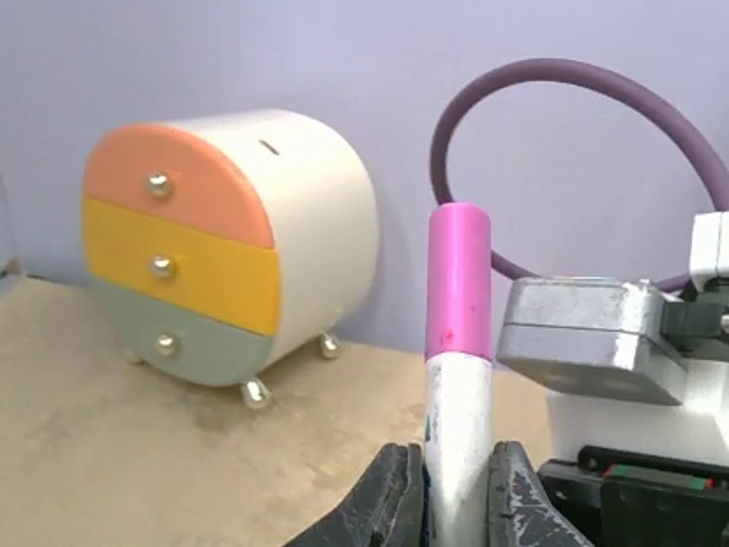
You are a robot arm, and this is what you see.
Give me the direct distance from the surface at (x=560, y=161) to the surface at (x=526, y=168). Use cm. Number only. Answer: 3.6
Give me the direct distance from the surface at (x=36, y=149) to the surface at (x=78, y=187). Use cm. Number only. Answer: 5.8
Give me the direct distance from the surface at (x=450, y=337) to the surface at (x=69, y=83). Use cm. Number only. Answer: 83.2
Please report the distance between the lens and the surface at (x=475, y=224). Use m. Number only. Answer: 0.150
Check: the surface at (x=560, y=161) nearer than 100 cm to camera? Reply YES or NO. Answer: YES.
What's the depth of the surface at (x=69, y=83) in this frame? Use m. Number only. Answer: 0.879
